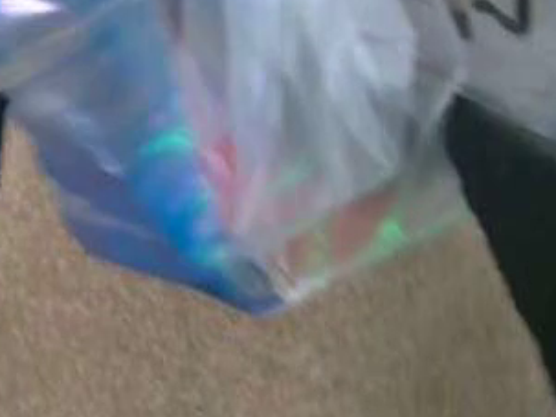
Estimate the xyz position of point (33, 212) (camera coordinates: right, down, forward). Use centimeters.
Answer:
(-16.5, 0.3, 38.7)

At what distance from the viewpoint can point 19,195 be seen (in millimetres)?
384

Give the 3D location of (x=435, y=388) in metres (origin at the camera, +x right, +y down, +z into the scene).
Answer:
(0.104, 0.090, 0.441)

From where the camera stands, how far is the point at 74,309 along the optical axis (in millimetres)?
383

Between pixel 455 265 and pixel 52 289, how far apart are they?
286mm

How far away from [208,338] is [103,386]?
0.072m

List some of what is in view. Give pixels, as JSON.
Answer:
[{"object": "blue-edged film", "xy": [142, 78]}]

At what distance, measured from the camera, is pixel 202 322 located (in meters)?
0.406

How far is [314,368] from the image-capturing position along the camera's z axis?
0.421 metres

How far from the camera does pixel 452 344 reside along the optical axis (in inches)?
17.75

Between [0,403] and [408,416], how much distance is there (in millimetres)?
267

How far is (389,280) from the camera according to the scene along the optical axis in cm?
44.8

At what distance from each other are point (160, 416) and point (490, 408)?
22.5 cm

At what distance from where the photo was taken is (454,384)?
445mm

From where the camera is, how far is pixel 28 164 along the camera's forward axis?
15.33 inches
